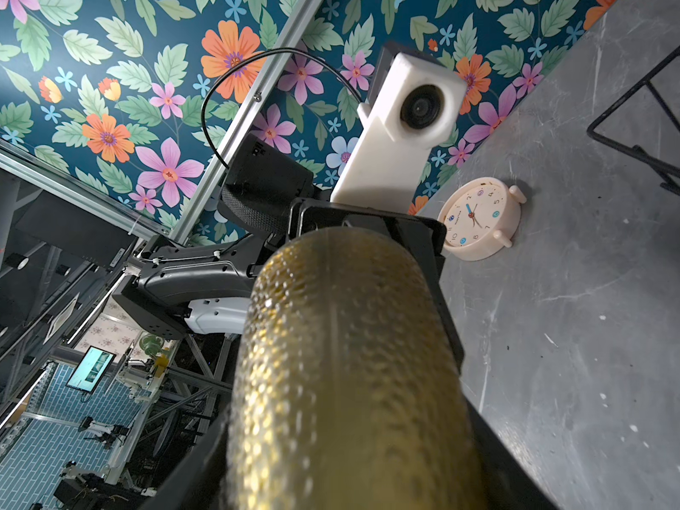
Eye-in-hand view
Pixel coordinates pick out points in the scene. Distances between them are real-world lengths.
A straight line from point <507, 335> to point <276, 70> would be 531 mm long.
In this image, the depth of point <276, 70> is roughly 497 mm.
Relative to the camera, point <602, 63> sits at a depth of 408 mm.
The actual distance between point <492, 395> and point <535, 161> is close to 328 mm.
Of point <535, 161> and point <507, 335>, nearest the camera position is point <507, 335>.
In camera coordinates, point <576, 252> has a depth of 328 mm.
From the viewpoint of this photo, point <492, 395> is 336 mm away.
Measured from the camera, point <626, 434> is 237 mm away.
